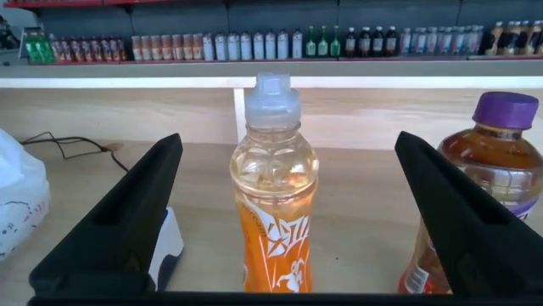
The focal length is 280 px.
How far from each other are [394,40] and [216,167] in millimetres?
1638

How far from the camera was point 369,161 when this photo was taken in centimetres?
49.0

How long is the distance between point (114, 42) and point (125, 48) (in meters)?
0.14

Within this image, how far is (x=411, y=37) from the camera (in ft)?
5.48

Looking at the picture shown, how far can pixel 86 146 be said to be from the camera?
59.4 cm

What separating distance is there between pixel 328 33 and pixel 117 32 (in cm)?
157.1

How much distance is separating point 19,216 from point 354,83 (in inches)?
18.13

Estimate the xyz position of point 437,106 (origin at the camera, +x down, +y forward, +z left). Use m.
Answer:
(-0.078, 0.464, -0.280)

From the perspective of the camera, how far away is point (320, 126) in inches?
20.23

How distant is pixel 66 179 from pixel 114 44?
1.87m

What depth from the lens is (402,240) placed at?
33.1 cm

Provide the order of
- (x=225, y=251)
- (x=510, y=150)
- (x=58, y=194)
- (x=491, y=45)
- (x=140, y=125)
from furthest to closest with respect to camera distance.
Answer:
(x=491, y=45) > (x=140, y=125) > (x=58, y=194) > (x=225, y=251) > (x=510, y=150)

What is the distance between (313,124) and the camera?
51.5 cm

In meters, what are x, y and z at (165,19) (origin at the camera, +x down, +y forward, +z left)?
(-0.979, 2.037, 0.770)

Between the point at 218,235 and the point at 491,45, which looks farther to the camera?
the point at 491,45

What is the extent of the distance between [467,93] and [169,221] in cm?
48.3

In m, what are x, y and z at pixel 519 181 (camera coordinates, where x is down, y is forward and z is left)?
(0.018, 0.172, -0.155)

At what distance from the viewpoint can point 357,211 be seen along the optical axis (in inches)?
14.81

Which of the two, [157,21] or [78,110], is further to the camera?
[157,21]

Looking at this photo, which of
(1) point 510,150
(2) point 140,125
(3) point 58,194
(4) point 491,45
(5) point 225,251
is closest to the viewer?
(1) point 510,150

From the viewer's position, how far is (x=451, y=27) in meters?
1.62

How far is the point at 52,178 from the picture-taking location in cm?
48.6

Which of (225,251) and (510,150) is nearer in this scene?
(510,150)
